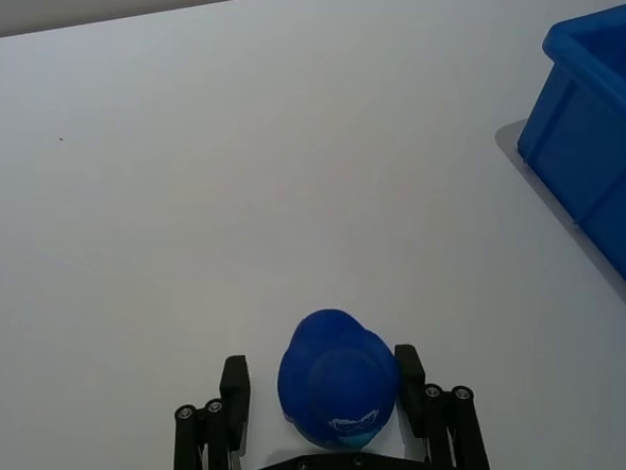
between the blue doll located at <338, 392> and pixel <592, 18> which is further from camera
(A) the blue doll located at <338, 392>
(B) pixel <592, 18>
B
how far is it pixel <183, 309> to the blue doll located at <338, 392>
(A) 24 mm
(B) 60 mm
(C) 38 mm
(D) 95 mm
D
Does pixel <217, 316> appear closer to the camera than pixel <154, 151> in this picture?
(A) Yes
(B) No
A
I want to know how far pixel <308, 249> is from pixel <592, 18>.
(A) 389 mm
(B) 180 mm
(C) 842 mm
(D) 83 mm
B
